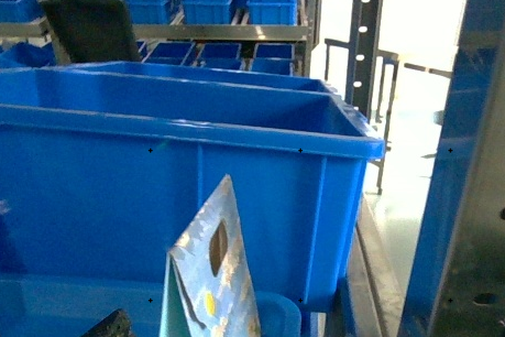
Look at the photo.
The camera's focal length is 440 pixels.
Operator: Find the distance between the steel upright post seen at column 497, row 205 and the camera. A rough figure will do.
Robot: The steel upright post seen at column 497, row 205 sits about 19 cm away.
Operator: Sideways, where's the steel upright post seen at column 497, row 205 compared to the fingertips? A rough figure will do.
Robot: I'd say 9 cm right.
